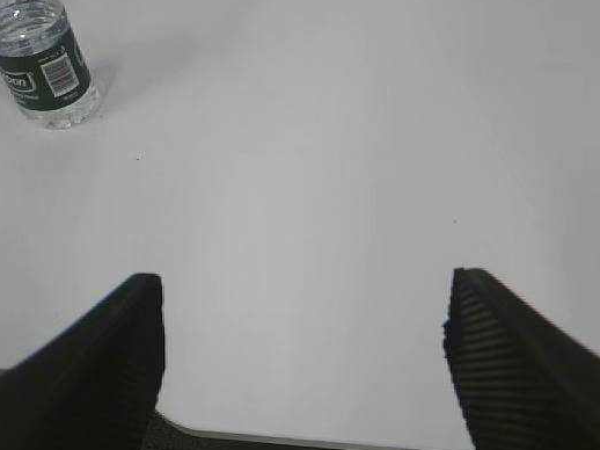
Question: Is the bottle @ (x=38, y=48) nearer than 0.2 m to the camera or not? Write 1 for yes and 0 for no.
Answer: 0

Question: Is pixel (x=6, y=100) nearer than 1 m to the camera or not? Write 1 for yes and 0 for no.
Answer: 1

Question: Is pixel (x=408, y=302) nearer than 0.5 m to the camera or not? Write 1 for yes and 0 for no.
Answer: 1

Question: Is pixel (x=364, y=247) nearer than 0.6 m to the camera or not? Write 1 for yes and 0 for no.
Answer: 1

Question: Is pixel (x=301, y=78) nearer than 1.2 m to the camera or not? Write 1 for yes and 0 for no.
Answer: 1

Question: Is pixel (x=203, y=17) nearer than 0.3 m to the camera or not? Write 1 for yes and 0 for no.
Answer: 0

